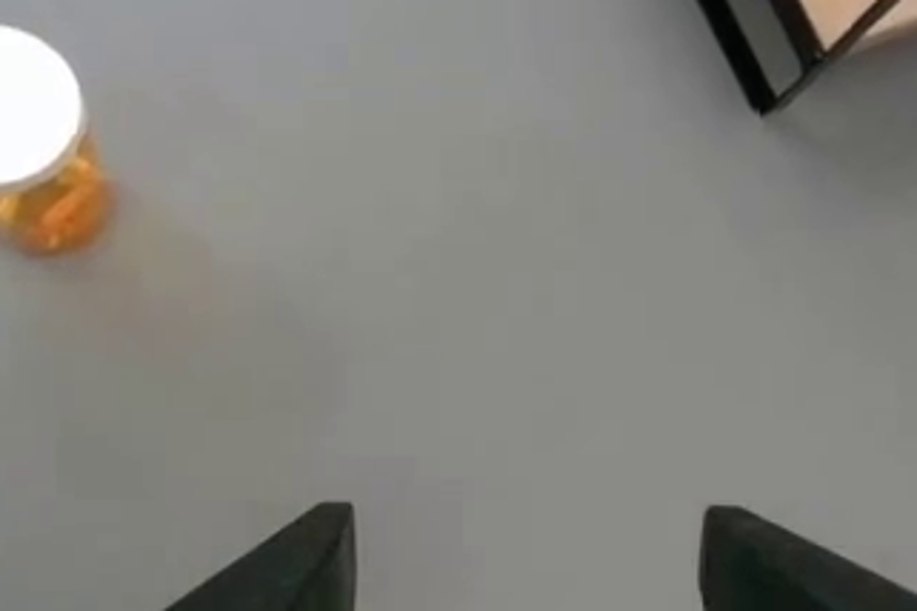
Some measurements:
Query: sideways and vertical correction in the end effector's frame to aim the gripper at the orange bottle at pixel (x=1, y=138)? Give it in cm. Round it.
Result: 13 to the left; 3 up
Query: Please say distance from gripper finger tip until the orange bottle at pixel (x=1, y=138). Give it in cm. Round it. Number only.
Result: 20
